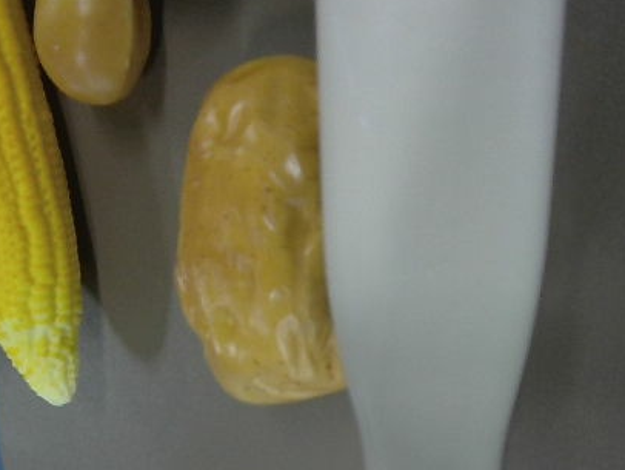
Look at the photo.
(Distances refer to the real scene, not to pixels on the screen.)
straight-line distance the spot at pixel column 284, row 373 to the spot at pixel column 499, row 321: 8.8 cm
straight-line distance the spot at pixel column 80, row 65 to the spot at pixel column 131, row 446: 16.3 cm
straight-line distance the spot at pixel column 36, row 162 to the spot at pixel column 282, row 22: 10.6 cm
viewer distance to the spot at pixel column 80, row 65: 22.6 cm
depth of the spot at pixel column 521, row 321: 10.5 cm
